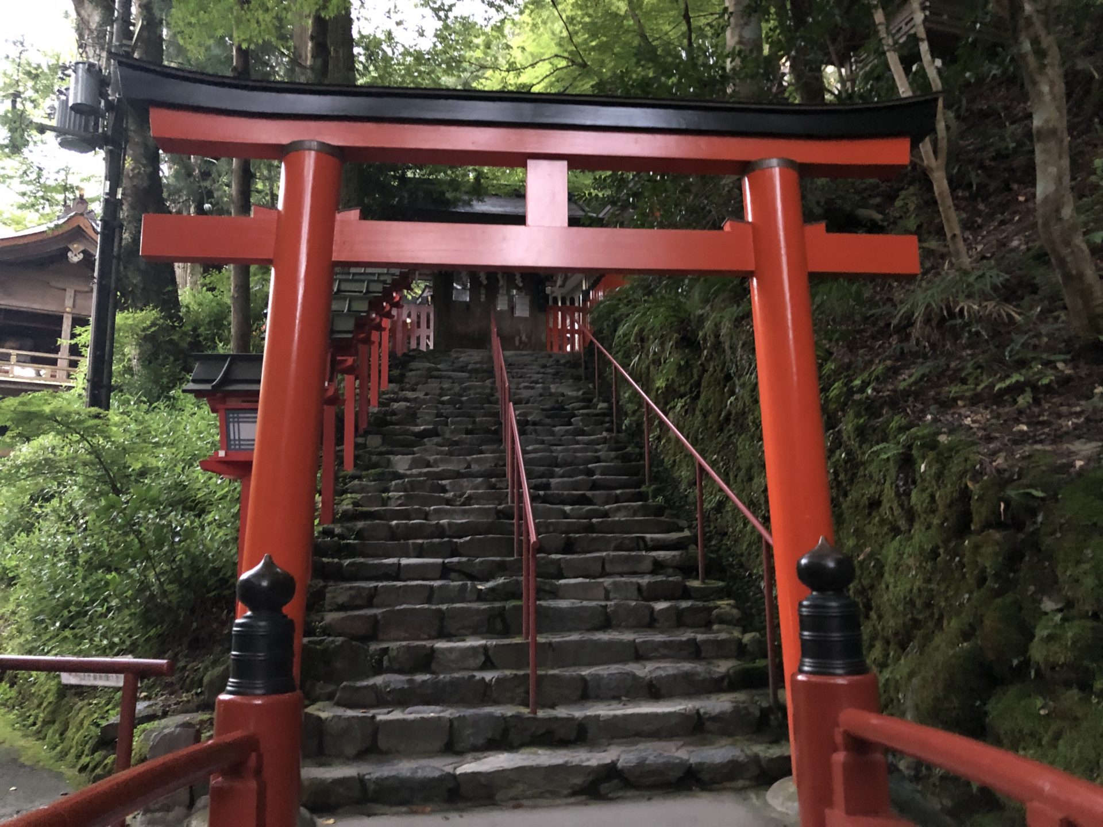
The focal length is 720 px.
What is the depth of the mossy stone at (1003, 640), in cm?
308.8
